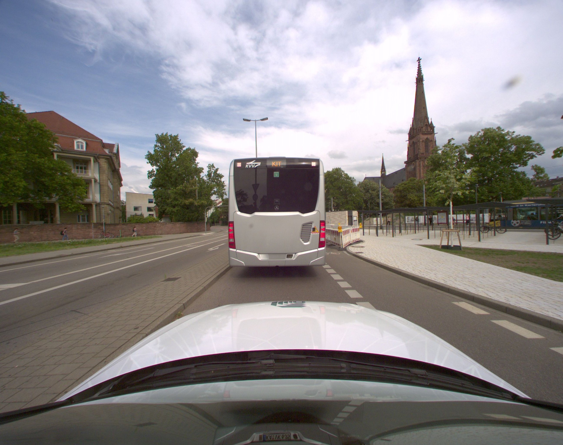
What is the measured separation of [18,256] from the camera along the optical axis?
13.4 metres

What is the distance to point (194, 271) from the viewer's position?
6.27m

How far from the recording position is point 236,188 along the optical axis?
5429mm

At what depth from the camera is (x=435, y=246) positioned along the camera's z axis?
13.3 m

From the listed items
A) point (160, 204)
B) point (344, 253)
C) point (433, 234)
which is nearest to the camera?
point (344, 253)

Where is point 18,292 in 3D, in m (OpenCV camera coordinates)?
(-7.10, 1.86, 5.60)

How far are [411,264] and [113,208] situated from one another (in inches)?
2448

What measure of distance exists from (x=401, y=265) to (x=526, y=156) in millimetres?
57594

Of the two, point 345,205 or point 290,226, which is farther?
point 345,205

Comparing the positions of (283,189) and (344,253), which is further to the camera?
(344,253)

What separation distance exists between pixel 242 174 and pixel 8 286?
798 centimetres

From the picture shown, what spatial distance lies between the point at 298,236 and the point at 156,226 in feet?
128

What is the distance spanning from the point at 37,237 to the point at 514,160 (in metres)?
86.1

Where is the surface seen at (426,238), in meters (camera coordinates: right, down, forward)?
(11.38, 1.33, 17.04)

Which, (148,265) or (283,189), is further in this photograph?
(148,265)

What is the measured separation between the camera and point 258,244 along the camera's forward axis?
17.3 feet

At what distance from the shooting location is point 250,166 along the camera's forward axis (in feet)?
17.5

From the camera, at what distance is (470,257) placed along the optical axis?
8.55 m

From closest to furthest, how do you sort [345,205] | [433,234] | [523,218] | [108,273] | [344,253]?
[108,273], [344,253], [433,234], [523,218], [345,205]

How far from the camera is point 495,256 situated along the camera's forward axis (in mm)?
9439

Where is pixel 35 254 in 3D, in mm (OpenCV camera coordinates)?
(-17016, 2207, 14326)

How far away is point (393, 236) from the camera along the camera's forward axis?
18.8 m

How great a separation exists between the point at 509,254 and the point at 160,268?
603 inches
